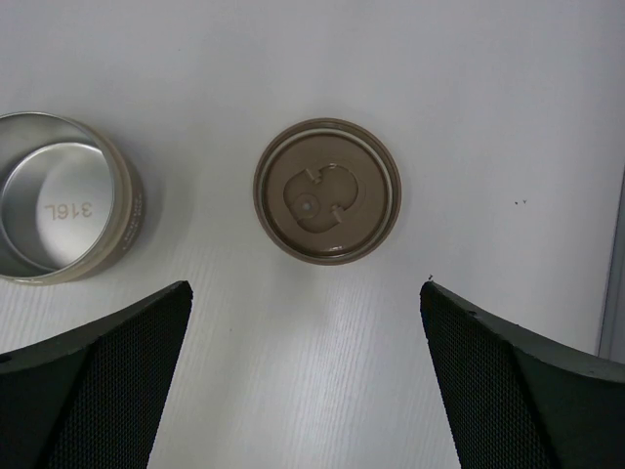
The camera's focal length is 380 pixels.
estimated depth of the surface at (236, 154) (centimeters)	31
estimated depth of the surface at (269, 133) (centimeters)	31
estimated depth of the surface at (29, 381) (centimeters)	6
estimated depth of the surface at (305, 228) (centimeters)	30
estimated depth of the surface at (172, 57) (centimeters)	31
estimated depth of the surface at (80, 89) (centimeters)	31
